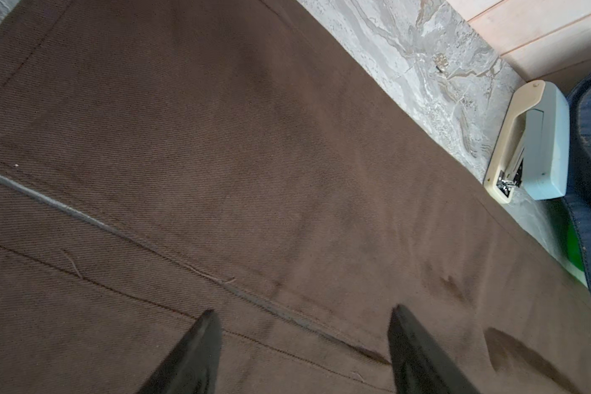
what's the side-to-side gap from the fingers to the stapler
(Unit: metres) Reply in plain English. 0.261 meters right, roughly.
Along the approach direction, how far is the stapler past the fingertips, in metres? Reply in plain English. Close to 0.225 meters.
